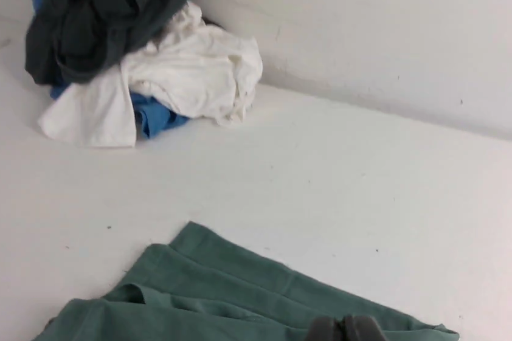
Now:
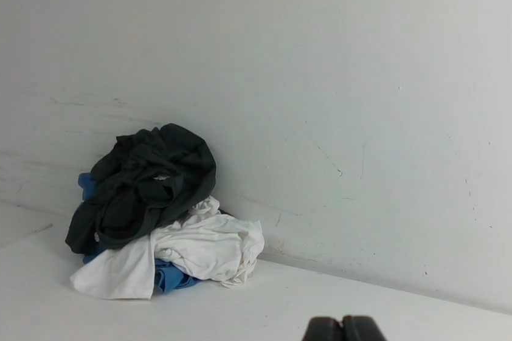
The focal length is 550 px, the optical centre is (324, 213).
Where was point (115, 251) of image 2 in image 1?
[83, 85]
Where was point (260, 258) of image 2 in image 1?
[260, 83]
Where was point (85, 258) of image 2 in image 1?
[53, 91]
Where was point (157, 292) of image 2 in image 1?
[141, 137]
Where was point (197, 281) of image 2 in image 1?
[187, 120]
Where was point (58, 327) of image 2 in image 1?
[32, 187]
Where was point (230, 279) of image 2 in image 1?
[225, 116]
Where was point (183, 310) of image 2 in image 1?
[174, 160]
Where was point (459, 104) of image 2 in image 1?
out of view
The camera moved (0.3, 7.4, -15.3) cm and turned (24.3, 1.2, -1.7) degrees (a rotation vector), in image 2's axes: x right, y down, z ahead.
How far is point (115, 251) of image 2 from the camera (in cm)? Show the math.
Match in image 1: (83, 85)
Lens distortion: small
Corrected for the turn = (83, 85) rotated by (-24.3, -1.2, 1.7) degrees = (72, 314)
Parallax in y = 314 − 251 = 63 px
Pixels from centre = 314 − 213 = 101 px
Depth = (focal length × move down − pixels from centre × move ahead) / parallax = (550 × 7.4 − 101 × (-15.3)) / 63 = (4070 − (-1545.3)) / 63 = 5615.3 / 63 = 89.1 cm
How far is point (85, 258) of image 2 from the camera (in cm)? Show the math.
Match in image 1: (53, 91)
Lens distortion: small
Corrected for the turn = (53, 91) rotated by (-24.3, -1.2, 1.7) degrees = (40, 319)
Parallax in y = 319 − 258 = 61 px
Pixels from centre = 319 − 213 = 106 px
Depth = (focal length × move down − pixels from centre × move ahead) / parallax = (550 × 7.4 − 106 × (-15.3)) / 61 = (4070 − (-1621.8)) / 61 = 5691.8 / 61 = 93.3 cm
